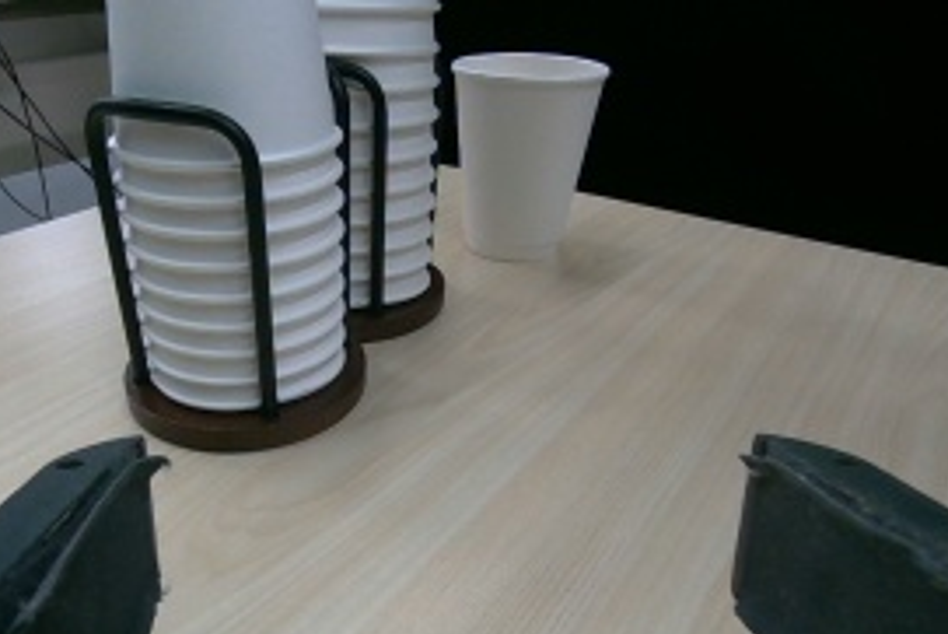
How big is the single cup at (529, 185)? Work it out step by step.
Actual span ≈ 12.1 cm
Opposite edges: (529, 54), (529, 257)
Span in the image = 257 - 54 = 203 px
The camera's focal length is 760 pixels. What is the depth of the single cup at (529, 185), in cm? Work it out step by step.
Distance = focal length * actual span / span in the image = 760 * 12.1 / 203 = 45.3 cm
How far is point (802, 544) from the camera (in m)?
0.086
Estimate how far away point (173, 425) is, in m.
0.294
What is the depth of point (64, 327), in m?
0.387
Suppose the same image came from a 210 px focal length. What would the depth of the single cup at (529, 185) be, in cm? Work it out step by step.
Distance = focal length * actual span / span in the image = 210 * 12.1 / 203 = 12.5 cm
